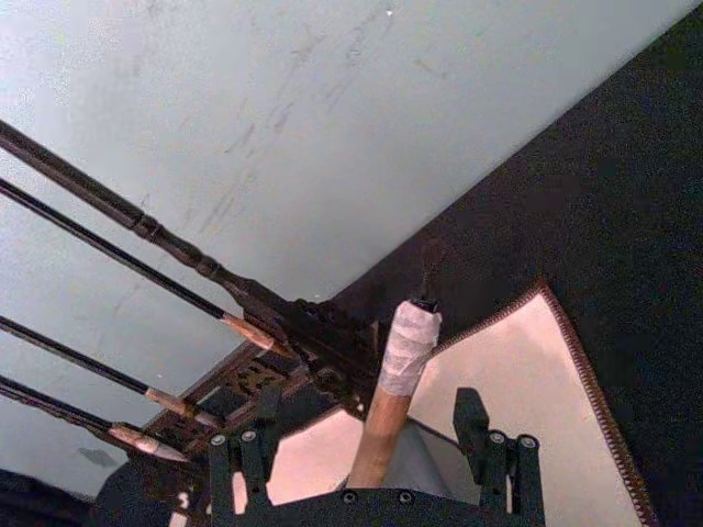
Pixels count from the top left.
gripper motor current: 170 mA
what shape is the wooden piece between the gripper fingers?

it's long and cylindrical, like a rod.

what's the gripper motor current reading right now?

the gripper motor current is 170 mA.

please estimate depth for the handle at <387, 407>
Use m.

0.147

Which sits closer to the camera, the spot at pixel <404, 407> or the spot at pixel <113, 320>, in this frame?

spot at pixel <404, 407>

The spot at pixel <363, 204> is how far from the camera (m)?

0.417

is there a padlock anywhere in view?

no, there's no padlock in view.

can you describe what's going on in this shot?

a dark gripper is at the bottom of the view, with a wooden stick wrapped in whitish material at one end between its fingers. to the left is a dark carved wooden frame with several brushes hanging by it, and a pale mat with a stitched edge lies on a dark surface. a light, scuffed wall or panel fills the top.

